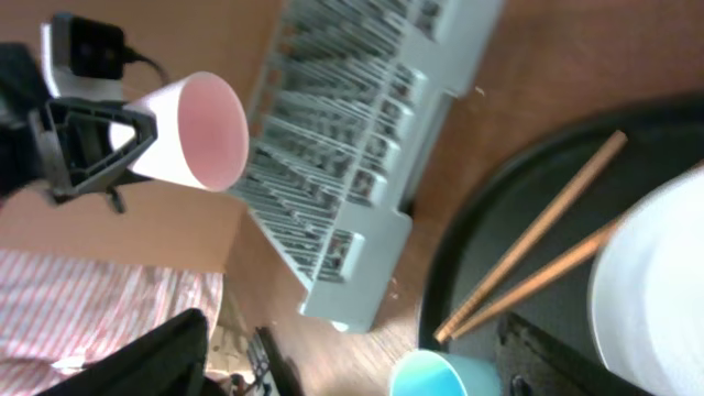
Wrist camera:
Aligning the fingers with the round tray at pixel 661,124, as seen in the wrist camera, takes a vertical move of 0.014 m up.
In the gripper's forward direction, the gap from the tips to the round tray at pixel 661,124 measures 0.178 m.
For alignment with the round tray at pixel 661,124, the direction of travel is right.
